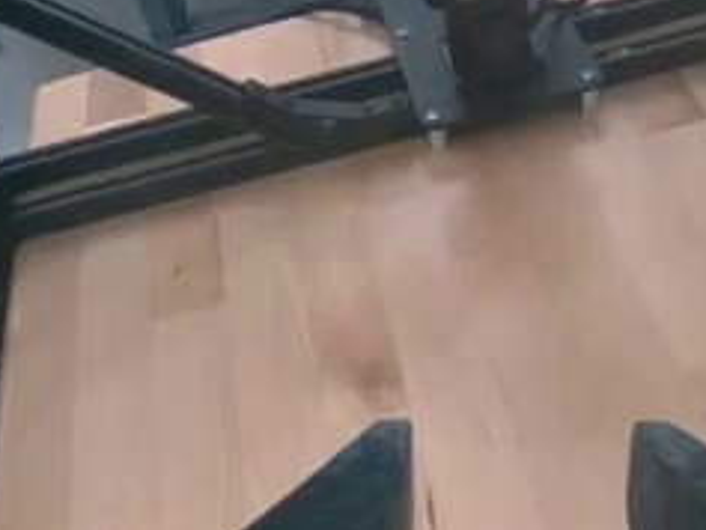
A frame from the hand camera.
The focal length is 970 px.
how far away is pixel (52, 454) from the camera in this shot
54.1 cm from the camera.
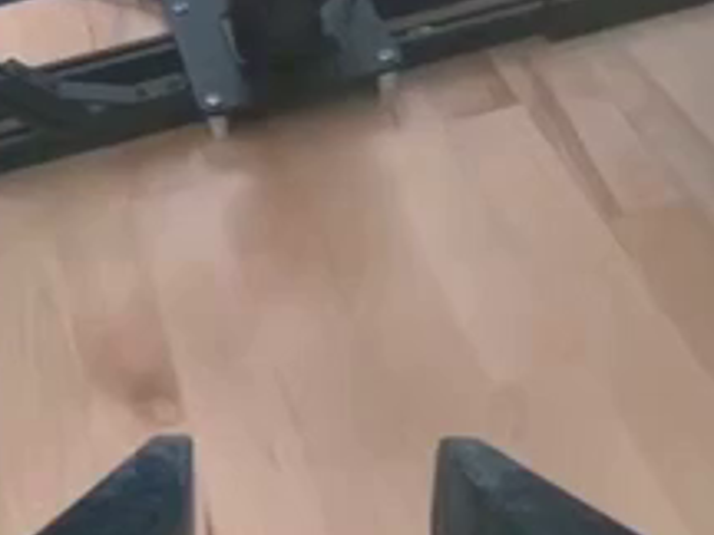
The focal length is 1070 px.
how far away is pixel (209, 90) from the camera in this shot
64.3 cm from the camera.
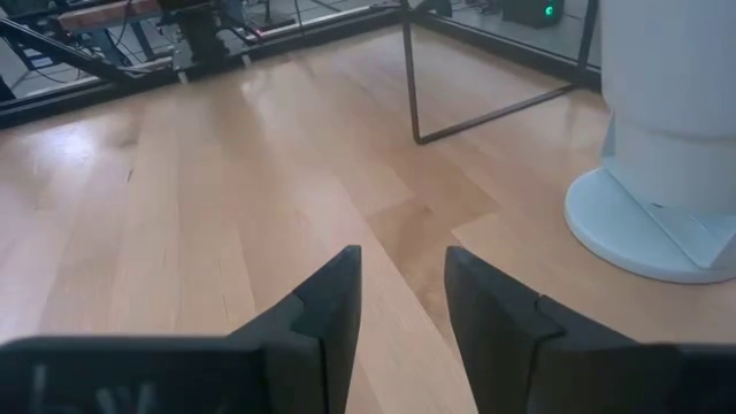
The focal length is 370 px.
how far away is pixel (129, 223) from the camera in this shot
32.4 cm from the camera.
